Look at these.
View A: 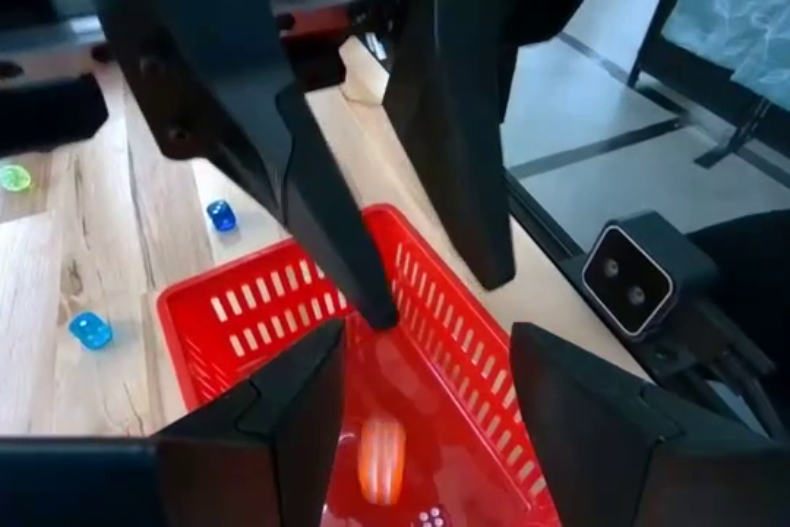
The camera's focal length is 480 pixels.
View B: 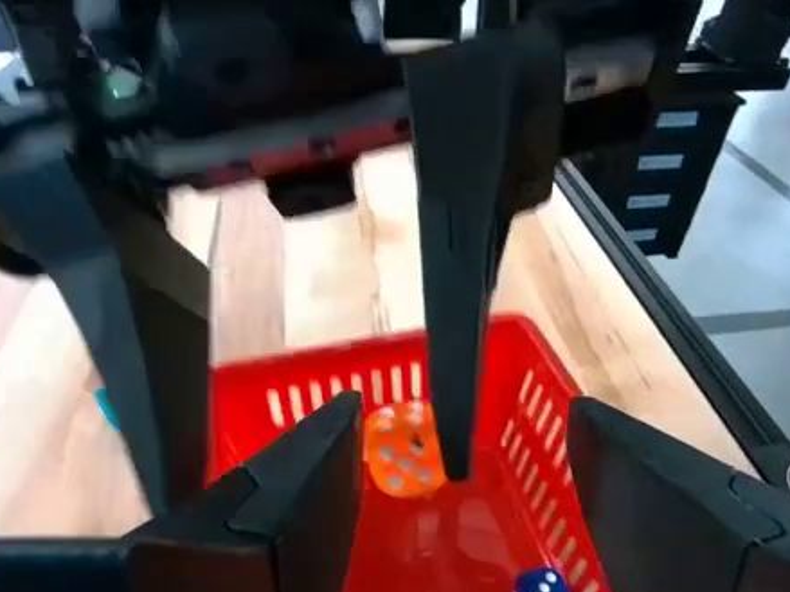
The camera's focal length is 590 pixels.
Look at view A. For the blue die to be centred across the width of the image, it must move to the right.
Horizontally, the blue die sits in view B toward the right.
